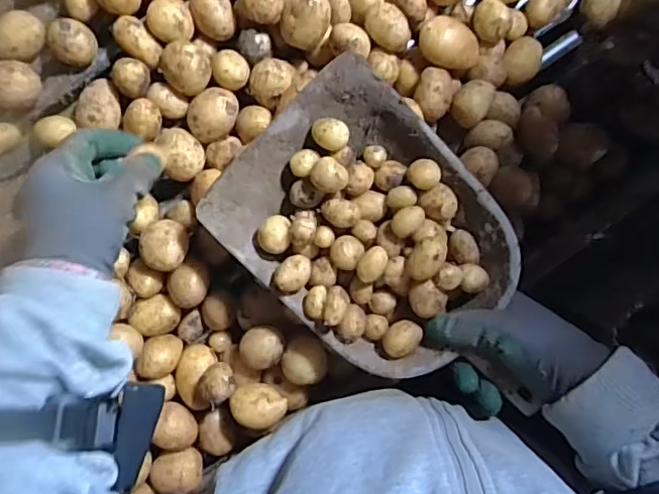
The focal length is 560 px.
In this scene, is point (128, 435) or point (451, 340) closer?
point (128, 435)

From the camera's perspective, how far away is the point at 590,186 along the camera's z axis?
0.587 m

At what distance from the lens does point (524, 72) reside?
58.1 cm

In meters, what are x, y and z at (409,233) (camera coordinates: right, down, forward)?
(0.065, -0.011, 0.460)

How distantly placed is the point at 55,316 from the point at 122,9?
12.10 inches

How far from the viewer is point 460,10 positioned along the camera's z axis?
57.0cm

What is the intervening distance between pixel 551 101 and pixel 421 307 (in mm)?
265

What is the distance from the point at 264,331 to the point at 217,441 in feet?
0.415

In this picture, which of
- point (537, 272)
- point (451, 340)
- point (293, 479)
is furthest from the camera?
point (537, 272)

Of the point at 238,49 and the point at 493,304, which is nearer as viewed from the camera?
the point at 493,304

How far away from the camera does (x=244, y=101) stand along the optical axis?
1.787 feet

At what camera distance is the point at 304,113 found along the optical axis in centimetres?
46.3

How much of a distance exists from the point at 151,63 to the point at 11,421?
337mm

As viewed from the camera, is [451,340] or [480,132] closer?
[451,340]

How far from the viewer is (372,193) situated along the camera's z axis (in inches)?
19.01

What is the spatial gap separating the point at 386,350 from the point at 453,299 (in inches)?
2.91

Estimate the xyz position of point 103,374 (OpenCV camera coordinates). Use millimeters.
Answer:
(-151, 85, 376)

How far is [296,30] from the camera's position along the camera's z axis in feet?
1.667

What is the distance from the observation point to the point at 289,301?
0.481 metres

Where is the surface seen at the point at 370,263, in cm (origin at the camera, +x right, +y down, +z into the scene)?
(3.4, 1.4, 45.8)

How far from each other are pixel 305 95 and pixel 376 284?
0.170m

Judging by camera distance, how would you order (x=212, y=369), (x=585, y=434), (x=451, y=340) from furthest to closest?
(x=212, y=369) > (x=451, y=340) > (x=585, y=434)

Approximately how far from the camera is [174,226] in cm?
51.8
